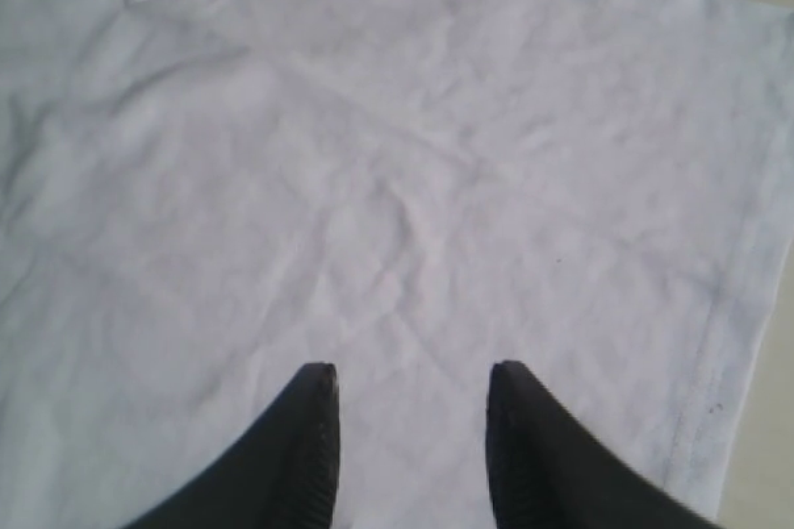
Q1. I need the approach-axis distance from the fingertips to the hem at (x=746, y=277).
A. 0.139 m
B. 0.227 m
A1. A. 0.139 m

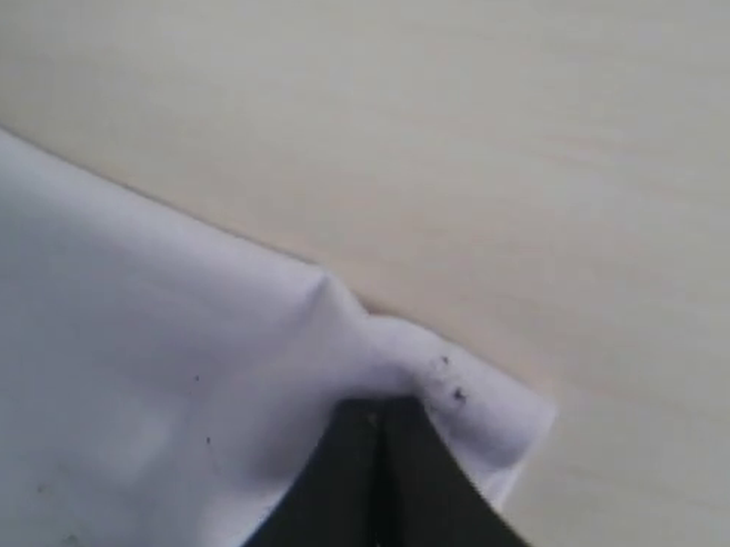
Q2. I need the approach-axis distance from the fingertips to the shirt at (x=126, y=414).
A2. 0.015 m

